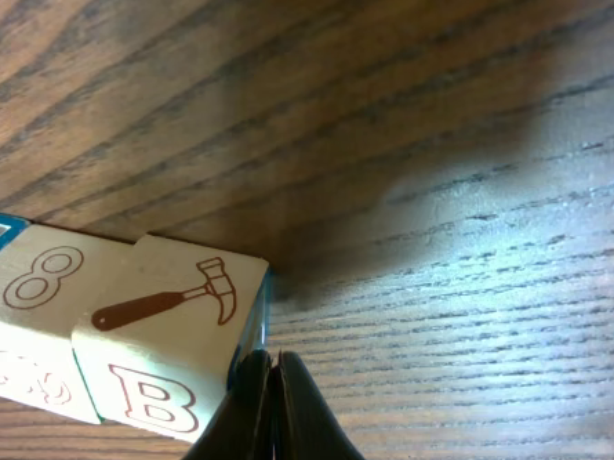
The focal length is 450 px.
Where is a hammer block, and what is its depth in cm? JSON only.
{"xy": [160, 330], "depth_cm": 8.1}
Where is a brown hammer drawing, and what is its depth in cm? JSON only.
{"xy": [124, 314], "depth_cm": 8.4}
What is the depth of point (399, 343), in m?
0.103
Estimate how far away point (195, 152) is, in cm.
8.7
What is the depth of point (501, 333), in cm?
9.4
